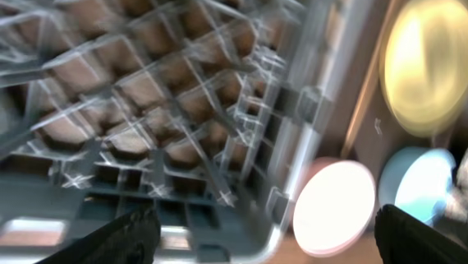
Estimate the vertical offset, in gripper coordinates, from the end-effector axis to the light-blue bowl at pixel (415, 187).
Down by 19.3 centimetres.
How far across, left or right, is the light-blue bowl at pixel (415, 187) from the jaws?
Right by 23.2 centimetres.
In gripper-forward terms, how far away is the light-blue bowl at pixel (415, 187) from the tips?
25.4 centimetres.
